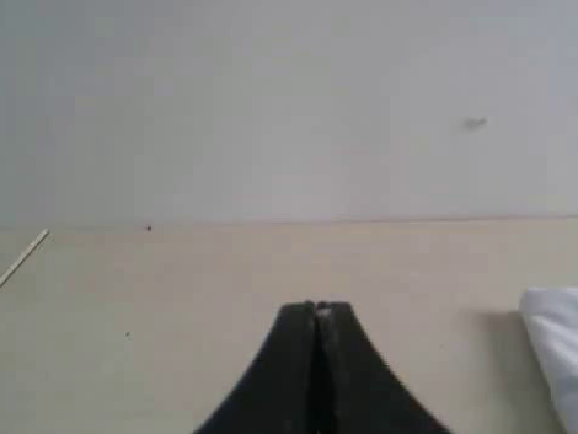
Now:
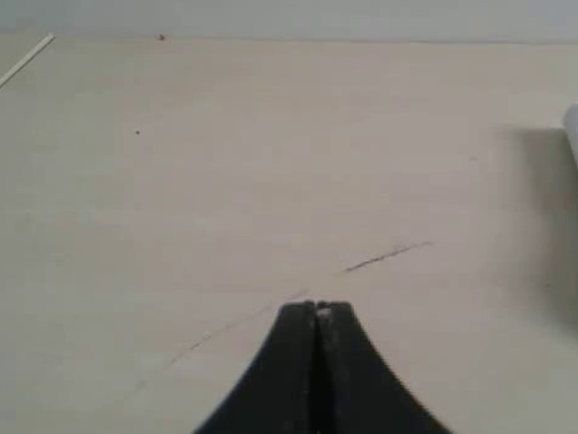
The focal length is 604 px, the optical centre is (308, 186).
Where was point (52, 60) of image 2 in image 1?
[45, 257]
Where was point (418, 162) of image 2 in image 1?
[391, 353]
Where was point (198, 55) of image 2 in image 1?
[183, 244]
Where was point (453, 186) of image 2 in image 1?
[425, 378]
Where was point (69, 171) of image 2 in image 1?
[61, 381]
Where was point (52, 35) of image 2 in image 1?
[46, 230]
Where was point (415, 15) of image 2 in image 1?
[380, 198]
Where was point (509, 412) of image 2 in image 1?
out of view
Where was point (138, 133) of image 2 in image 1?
[127, 333]
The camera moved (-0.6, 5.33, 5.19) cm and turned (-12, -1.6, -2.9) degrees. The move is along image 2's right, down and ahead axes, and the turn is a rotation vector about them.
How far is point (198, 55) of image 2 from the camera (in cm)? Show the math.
Same point in image 1: (183, 244)
Lens distortion: small
Corrected for the turn = (183, 244) rotated by (12, 1.6, 2.9) degrees = (201, 111)
Parallax in y = 111 - 55 = 56 px
Pixels from centre = 111 - 186 = -75 px
Depth = (focal length · move down - pixels from centre · move ahead) / parallax = (604 · 5.33 - (-75) · 5.19) / 56 = (3219.32 - (-389.25)) / 56 = 3608.57 / 56 = 64.4 cm
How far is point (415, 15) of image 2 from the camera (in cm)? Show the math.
Same point in image 1: (380, 198)
Lens distortion: small
Corrected for the turn = (380, 198) rotated by (12, 1.6, 2.9) degrees = (401, 74)
Parallax in y = 74 - 15 = 59 px
Pixels from centre = 74 - 186 = -112 px
Depth = (focal length · move down - pixels from centre · move ahead) / parallax = (604 · 5.33 - (-112) · 5.19) / 59 = (3219.32 - (-581.28)) / 59 = 3800.6 / 59 = 64.4 cm
